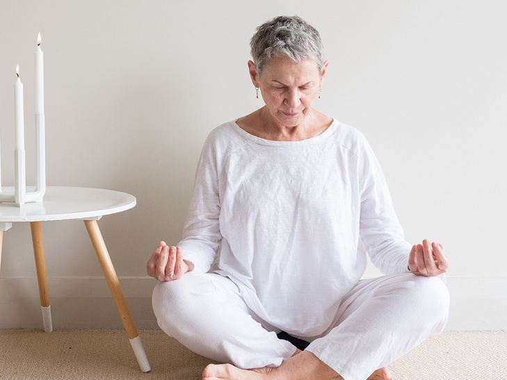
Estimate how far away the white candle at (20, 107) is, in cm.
135.5
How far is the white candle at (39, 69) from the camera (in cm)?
135.6
